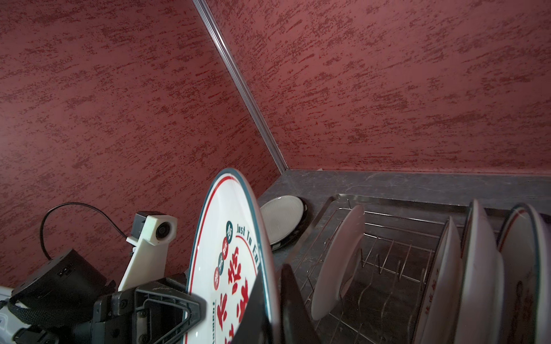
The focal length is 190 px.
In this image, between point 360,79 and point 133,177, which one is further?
point 133,177

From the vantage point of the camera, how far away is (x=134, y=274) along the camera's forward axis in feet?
0.74

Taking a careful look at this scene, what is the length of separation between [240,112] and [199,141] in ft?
0.73

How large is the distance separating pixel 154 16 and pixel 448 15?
2.729ft

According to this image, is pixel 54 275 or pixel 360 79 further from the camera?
pixel 360 79

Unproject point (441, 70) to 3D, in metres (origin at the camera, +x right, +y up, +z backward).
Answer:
(0.350, 0.188, -0.399)

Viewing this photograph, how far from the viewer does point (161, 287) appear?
21.4 centimetres

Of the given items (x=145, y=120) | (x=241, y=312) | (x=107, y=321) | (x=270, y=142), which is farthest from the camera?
(x=270, y=142)

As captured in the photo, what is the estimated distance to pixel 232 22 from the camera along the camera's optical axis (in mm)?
712

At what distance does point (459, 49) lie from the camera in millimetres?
367

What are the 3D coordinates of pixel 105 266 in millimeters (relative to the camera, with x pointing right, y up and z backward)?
(-517, -288, -598)

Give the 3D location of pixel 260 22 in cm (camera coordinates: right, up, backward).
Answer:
(-3.7, 44.0, -62.7)

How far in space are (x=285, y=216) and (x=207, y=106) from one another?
51.2cm

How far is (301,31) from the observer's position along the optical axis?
1.811ft

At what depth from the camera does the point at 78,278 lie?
23.1 cm

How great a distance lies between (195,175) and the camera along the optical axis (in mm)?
757

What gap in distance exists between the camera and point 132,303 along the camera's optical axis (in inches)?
7.96

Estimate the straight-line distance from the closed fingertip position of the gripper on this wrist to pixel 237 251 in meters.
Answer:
0.06

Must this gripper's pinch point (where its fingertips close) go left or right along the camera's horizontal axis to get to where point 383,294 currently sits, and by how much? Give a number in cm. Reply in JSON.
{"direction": "right", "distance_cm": 19.6}

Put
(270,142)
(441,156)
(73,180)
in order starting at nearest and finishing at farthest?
1. (441,156)
2. (73,180)
3. (270,142)

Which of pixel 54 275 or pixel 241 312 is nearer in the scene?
pixel 241 312

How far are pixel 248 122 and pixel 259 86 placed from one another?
165 mm

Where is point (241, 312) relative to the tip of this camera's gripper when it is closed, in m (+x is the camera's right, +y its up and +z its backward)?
(-0.019, -0.038, -0.032)

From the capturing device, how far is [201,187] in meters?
0.77

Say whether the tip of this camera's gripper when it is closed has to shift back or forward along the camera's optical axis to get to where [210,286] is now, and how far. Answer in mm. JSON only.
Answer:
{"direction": "forward", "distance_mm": 94}

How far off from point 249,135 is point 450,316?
2.713 ft

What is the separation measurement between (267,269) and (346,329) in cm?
35.4
